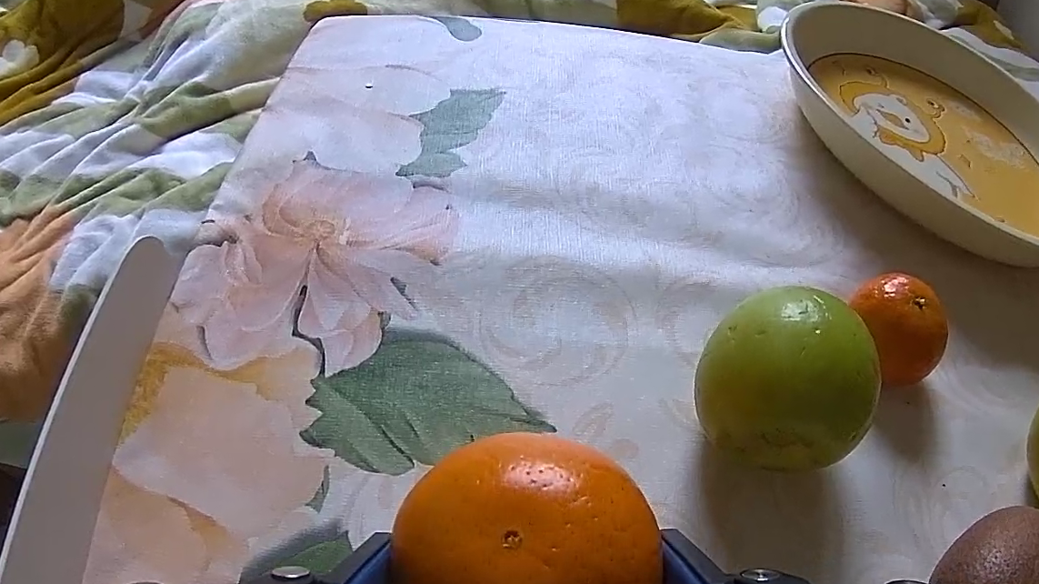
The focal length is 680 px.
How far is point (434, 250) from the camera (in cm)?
22.2
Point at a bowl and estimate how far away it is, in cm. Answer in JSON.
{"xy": [928, 124], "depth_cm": 29.4}
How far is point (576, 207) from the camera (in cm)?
23.8
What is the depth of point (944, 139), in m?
0.289
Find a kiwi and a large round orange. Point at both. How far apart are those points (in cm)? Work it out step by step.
Kiwi: pixel (1014, 568), depth ≈ 13.5 cm
Large round orange: pixel (524, 547), depth ≈ 11.7 cm
Difference in the image plane ≈ 12.5 cm
Depth difference = 13.5 − 11.7 = 1.8 cm
Total distance = √(difference in the image plane² + depth difference²) = √(12.5² + 1.8²) = 12.6 cm
